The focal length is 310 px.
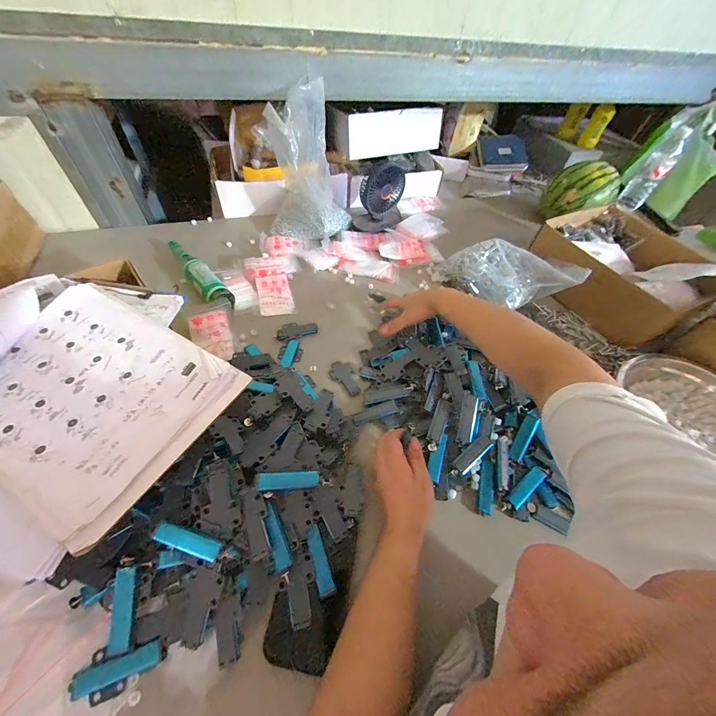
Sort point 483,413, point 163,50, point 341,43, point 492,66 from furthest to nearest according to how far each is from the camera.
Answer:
1. point 492,66
2. point 341,43
3. point 163,50
4. point 483,413

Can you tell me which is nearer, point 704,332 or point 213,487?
point 213,487

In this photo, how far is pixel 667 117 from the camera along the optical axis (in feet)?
3.248

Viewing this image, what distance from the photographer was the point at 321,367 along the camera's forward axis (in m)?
0.564

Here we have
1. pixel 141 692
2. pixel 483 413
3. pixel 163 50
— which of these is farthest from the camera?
pixel 163 50

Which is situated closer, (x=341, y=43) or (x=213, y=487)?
(x=213, y=487)

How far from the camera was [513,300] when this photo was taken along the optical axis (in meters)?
0.642

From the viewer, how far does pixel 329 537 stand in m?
0.385

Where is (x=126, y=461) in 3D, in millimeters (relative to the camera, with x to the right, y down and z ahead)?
(-244, 109, 324)

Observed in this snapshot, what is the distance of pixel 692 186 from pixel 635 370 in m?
0.980

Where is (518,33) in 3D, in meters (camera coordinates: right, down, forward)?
(0.376, -0.763, 0.724)

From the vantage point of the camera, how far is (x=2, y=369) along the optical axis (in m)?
0.377

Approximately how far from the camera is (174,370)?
0.395 metres

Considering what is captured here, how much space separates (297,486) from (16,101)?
2.801 feet

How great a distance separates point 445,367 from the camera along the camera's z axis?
20.79 inches

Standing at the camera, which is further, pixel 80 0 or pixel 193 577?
pixel 80 0

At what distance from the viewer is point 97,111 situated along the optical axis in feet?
2.023

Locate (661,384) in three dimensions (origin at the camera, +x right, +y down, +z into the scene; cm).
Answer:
(54.8, 4.7, 55.6)

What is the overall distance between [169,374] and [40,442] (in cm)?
13.6

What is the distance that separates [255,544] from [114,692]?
17.8 cm

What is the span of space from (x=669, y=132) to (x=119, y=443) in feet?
5.522

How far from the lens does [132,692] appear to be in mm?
310

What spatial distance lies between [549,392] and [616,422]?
0.098m
